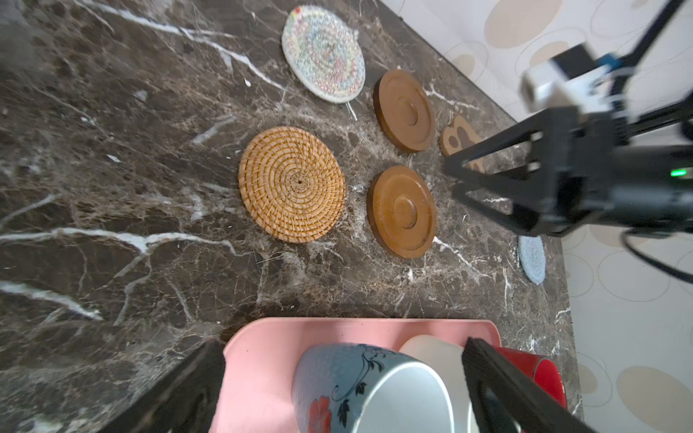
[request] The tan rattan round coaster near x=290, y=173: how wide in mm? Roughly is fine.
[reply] 105mm
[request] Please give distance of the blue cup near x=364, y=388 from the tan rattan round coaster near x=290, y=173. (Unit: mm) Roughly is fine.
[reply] 172mm
